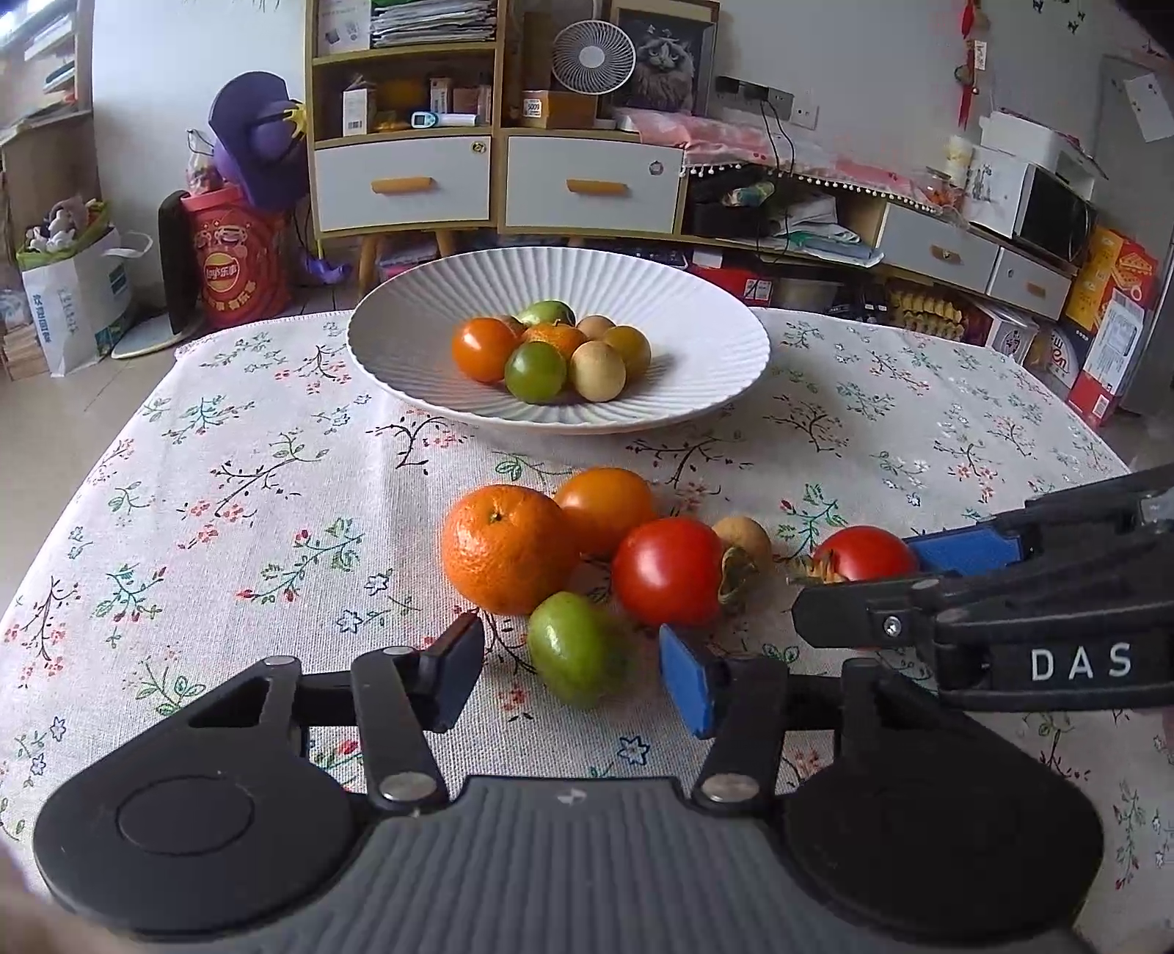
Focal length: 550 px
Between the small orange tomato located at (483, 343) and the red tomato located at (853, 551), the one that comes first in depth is the red tomato.
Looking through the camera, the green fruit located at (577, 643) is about 14.3cm away.
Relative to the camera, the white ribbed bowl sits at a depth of 26.2cm.
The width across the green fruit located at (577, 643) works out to 2.5cm.
